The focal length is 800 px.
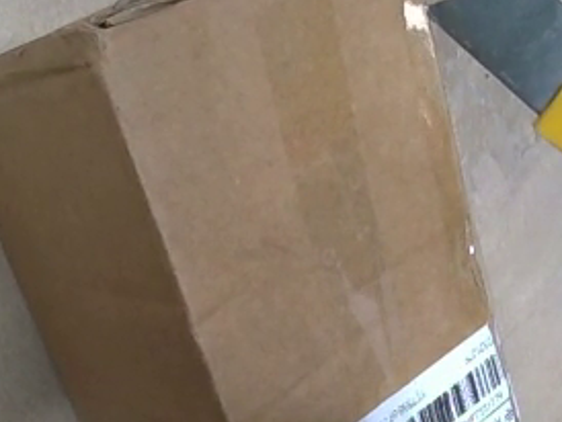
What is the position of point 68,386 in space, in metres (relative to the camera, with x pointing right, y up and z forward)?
(-0.049, -0.040, 0.179)

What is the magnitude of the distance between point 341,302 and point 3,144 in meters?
0.069

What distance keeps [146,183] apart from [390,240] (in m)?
0.054

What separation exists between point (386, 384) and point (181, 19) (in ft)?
0.253

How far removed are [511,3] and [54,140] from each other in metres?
0.093

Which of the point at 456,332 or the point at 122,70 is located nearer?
the point at 122,70

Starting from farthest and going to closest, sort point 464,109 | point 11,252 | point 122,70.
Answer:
point 464,109, point 11,252, point 122,70

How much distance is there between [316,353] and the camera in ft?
0.458

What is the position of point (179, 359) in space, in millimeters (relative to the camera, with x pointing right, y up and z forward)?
(-17, -24, 129)

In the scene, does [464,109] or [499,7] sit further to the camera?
[464,109]

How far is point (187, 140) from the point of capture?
0.121 metres

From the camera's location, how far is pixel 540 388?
1.015 ft

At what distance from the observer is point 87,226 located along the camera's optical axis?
134mm

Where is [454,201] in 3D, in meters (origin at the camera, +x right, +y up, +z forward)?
(0.034, 0.001, 0.164)

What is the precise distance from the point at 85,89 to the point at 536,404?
24.7cm

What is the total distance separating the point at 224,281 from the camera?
0.414 feet

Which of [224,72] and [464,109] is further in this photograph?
[464,109]

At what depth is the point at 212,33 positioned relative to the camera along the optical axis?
124 millimetres

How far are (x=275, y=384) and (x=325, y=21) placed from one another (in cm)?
6.1

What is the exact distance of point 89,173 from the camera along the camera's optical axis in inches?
4.95

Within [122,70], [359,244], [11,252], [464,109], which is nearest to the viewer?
[122,70]

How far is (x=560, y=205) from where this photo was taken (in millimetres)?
314

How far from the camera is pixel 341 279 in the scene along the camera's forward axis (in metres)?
0.144
